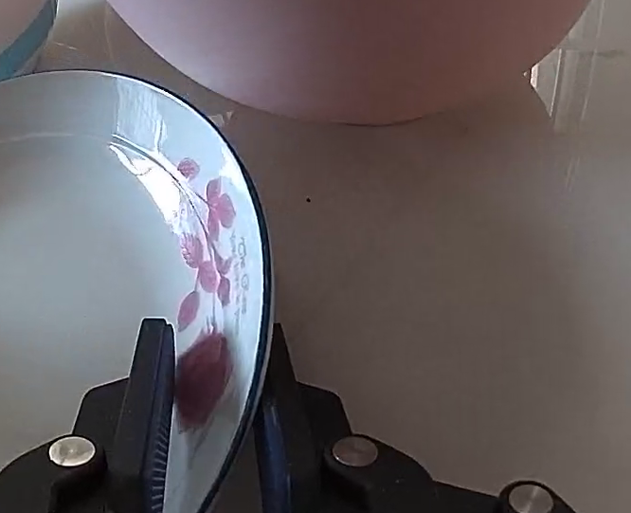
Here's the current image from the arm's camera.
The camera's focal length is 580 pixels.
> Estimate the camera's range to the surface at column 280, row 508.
7.5cm
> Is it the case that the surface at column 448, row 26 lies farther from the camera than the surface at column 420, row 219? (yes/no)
no
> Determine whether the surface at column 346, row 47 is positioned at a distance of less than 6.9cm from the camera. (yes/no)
no
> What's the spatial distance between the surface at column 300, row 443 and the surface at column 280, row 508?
1.1cm
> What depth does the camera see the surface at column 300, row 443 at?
8.4cm
